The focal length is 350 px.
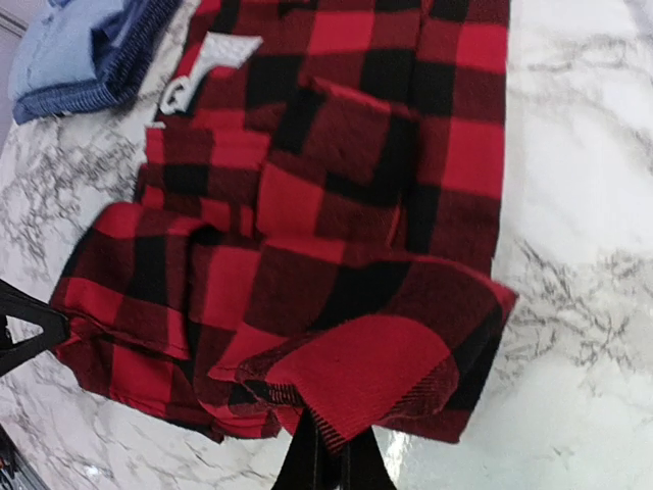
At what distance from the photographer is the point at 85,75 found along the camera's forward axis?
0.810 ft

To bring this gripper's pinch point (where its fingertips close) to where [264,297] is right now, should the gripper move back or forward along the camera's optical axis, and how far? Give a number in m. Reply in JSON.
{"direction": "forward", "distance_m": 0.070}

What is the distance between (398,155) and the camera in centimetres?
15.3

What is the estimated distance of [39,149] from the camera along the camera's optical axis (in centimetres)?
38.5

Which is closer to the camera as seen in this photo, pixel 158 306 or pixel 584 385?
pixel 584 385

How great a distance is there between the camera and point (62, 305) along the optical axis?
0.165m

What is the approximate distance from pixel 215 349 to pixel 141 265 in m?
0.068

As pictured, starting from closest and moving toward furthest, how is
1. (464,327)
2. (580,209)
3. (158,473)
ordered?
(464,327) → (580,209) → (158,473)

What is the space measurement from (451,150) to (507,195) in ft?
0.125

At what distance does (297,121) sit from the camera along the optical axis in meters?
0.171

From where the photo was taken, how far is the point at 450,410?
140 mm

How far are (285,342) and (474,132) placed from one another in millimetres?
139

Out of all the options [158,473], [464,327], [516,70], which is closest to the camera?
[464,327]

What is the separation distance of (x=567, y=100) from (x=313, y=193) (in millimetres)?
158

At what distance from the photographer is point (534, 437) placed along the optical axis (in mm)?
137

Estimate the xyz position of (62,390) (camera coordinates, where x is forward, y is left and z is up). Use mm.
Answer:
(277, 267, -154)

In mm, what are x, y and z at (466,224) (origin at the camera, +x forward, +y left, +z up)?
(160, -72, 9)

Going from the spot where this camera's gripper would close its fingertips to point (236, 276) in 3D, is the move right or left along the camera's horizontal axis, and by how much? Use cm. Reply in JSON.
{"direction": "left", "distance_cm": 4.3}

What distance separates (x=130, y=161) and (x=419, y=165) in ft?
0.815

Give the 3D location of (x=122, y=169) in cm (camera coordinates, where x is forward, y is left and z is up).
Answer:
(28.2, 17.8, 6.6)

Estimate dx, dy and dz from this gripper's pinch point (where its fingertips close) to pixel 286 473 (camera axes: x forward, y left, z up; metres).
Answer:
(-0.031, 0.008, 0.004)

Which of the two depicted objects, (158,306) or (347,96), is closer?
(347,96)

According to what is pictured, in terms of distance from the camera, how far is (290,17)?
0.207 meters

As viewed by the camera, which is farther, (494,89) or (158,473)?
(158,473)

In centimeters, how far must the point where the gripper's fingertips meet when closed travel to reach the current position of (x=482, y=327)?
6.8

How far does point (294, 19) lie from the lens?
0.207 meters

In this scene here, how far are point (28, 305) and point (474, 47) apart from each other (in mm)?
297
